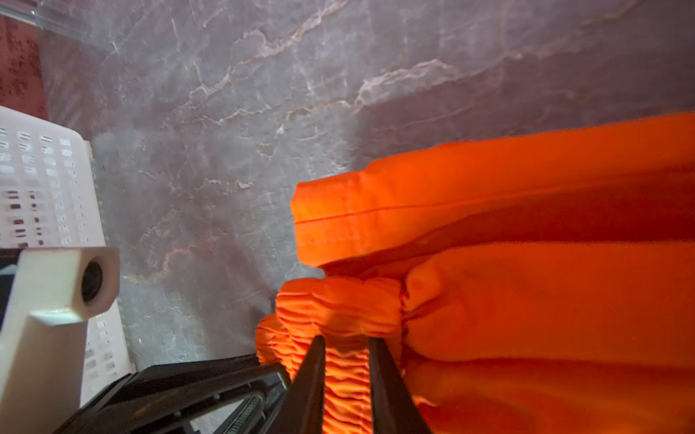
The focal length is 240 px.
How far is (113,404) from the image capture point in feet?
0.368

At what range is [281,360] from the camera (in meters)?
0.128

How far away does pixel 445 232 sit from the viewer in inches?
3.09

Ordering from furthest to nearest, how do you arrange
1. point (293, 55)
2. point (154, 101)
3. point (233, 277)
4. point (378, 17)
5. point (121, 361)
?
1. point (121, 361)
2. point (154, 101)
3. point (233, 277)
4. point (293, 55)
5. point (378, 17)

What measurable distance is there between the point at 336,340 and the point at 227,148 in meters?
0.130

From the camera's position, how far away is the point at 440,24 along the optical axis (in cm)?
9.1

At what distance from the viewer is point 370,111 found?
108mm

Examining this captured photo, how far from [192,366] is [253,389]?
43mm

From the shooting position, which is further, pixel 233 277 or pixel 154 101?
pixel 154 101

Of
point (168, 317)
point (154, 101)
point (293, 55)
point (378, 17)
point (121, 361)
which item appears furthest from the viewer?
point (121, 361)

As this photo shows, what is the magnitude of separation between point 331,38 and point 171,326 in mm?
252

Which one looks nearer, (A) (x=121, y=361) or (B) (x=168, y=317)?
(B) (x=168, y=317)

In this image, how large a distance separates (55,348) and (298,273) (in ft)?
0.346

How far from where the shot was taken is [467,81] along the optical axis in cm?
8.8

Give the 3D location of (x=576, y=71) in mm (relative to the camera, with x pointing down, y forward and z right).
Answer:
(-40, 74, 70)

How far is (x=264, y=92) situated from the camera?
0.138 metres

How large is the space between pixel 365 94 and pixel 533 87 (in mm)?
60

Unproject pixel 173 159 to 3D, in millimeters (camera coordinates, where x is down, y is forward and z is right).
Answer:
(-38, 191, -133)

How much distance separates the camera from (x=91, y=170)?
0.274 metres

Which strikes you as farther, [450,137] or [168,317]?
[168,317]

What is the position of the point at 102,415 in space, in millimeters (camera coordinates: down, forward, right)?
(81, 103, -102)

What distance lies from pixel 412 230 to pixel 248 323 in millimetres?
137

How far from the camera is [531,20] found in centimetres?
7.8
